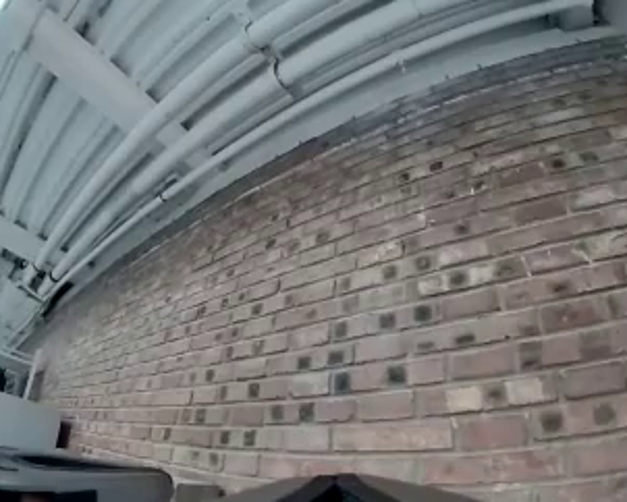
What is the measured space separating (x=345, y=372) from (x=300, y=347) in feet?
0.471

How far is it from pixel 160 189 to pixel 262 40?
846 millimetres

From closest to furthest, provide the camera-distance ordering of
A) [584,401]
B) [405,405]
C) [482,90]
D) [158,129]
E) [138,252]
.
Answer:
[584,401] < [405,405] < [482,90] < [158,129] < [138,252]

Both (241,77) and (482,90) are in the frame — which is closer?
(482,90)

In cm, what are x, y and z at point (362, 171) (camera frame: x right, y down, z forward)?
(14.4, -24.3, 95.2)

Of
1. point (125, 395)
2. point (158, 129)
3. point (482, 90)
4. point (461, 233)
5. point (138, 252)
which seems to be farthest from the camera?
point (138, 252)

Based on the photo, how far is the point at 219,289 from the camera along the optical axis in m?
1.020

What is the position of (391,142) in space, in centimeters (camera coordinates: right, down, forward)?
(23.4, -34.1, 96.0)

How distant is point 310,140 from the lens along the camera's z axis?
1256 mm

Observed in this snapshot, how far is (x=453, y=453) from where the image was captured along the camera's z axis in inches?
15.83

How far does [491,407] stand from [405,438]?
0.155 metres

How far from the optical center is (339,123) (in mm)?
1214

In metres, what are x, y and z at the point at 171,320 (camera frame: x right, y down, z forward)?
(-0.532, 0.241, 1.100)

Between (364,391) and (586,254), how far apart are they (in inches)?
19.48

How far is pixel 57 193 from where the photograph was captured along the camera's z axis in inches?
76.46

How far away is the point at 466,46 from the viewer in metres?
0.977

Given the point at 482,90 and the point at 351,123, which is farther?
the point at 351,123

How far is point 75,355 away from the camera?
1.613 m

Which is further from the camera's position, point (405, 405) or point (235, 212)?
point (235, 212)

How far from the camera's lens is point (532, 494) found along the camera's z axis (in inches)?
11.90

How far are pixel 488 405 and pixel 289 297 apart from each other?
1.769 feet

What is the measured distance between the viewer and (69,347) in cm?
177.2

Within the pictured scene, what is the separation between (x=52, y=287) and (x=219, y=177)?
1.837 m
